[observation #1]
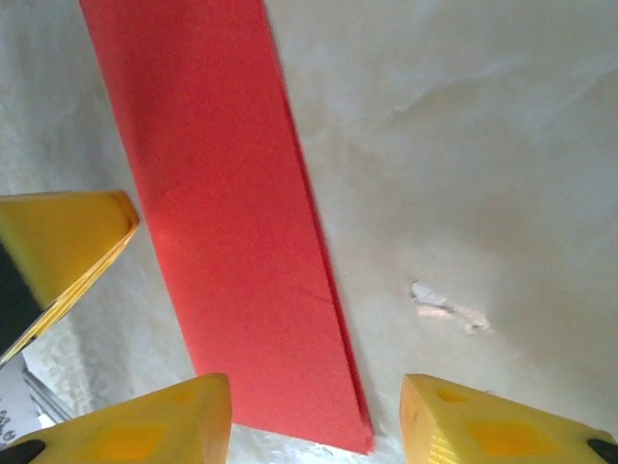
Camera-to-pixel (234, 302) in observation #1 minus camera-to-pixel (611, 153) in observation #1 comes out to 3.8 inches.
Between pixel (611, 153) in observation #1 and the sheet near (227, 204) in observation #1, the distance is 4.5 inches.
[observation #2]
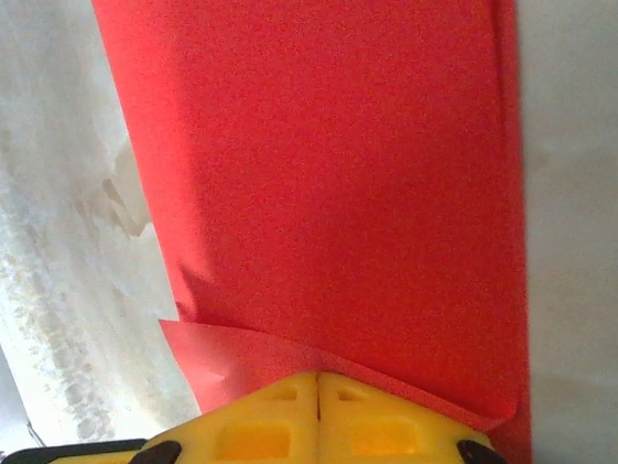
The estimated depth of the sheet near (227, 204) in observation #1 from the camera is 6.1 inches.
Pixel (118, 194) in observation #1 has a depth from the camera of 6.1 inches.
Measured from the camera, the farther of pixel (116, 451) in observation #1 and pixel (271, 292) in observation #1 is pixel (271, 292) in observation #1.
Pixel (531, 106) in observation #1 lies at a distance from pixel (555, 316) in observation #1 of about 1.7 inches.
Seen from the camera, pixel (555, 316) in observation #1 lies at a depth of 3.5 inches.
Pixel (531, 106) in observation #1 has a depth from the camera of 3.2 inches.
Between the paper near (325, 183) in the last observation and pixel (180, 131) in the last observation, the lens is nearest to the paper near (325, 183) in the last observation.
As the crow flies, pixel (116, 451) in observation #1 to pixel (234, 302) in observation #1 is 3.9 inches.
